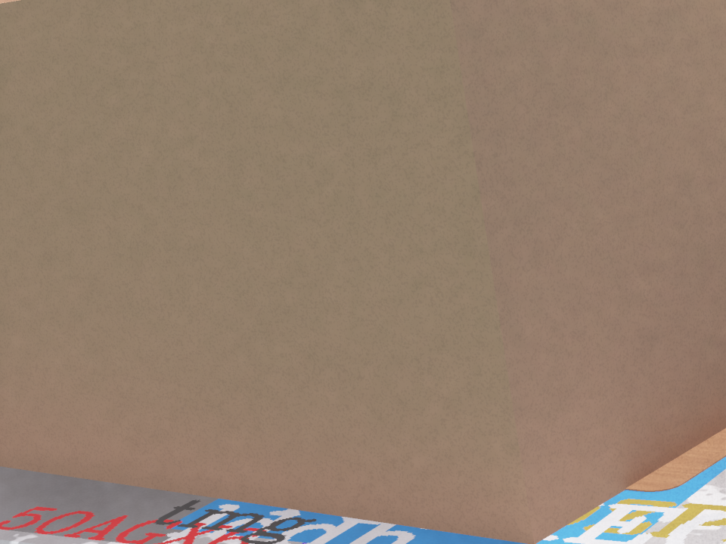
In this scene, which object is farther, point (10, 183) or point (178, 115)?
point (10, 183)

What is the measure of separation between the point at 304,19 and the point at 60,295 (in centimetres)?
16.3

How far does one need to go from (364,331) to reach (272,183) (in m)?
0.053

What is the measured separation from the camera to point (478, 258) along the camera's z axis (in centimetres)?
48.3

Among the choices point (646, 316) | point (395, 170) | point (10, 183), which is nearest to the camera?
point (395, 170)

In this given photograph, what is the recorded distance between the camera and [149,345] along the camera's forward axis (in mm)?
589

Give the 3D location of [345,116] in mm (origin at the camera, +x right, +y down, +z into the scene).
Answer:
(-5, -44, 503)

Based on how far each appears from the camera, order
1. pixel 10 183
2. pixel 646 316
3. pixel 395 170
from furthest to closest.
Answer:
pixel 10 183
pixel 646 316
pixel 395 170

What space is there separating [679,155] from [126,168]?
0.176m

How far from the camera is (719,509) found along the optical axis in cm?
49.9

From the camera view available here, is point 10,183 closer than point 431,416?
No

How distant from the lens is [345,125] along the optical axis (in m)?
0.503

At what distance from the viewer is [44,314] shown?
625mm

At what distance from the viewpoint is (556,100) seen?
501 millimetres

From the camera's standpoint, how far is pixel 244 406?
0.564m

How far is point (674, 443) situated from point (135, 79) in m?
0.203

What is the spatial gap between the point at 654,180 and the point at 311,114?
0.353 feet

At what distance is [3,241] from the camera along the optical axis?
24.81 inches

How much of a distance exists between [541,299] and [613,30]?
8.6cm

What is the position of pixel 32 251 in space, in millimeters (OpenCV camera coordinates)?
(-116, -7, 620)

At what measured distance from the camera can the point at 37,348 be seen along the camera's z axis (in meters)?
0.633

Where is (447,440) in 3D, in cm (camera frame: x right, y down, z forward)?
(2.4, 4.8, 50.8)
